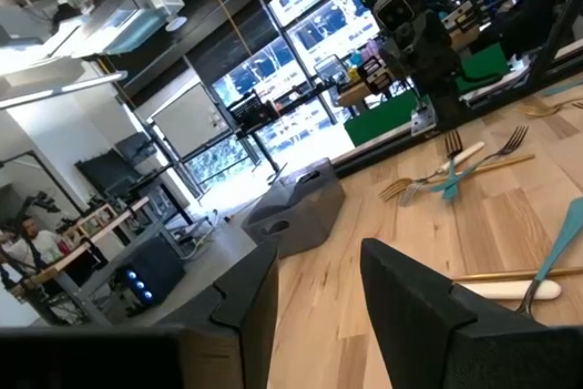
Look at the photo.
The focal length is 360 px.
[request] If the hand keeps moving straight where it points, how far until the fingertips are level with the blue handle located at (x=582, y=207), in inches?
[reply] 8.2 inches
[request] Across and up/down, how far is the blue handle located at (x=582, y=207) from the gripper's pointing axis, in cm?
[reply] Right: 26.4 centimeters, then down: 7.0 centimeters
